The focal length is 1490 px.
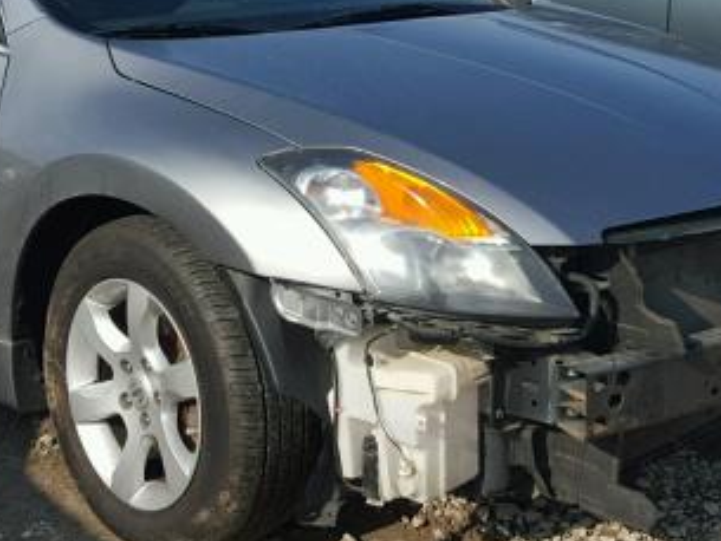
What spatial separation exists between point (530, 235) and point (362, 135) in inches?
15.7

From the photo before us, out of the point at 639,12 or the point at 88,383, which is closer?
the point at 88,383

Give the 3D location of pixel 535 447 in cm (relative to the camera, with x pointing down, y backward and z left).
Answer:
(33, -285, -32)

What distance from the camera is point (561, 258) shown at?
2.86 metres

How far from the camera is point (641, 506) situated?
9.26 feet

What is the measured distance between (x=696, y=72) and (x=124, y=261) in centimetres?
153

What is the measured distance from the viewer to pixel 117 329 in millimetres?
3247

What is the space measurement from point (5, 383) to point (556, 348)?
1.41 m

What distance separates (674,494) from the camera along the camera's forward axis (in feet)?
12.2

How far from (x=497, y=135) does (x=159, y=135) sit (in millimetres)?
697

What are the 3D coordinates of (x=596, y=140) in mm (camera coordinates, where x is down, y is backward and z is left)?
(-270, -3126, -487)

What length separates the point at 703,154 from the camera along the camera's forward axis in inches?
126

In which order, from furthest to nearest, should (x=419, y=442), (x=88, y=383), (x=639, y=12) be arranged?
(x=639, y=12) > (x=88, y=383) > (x=419, y=442)

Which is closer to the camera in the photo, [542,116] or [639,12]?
[542,116]

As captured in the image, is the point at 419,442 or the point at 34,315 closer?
the point at 419,442

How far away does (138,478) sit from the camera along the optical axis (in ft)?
10.7

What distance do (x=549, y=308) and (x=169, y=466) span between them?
2.98 ft

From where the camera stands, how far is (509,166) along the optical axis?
2.96m

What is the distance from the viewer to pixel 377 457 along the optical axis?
2.86 m

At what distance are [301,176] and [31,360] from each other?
991mm

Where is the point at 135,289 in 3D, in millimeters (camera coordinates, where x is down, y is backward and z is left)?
(41, -3138, 475)

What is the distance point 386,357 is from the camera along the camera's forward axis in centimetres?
282

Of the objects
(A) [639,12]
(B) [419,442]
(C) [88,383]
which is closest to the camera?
(B) [419,442]
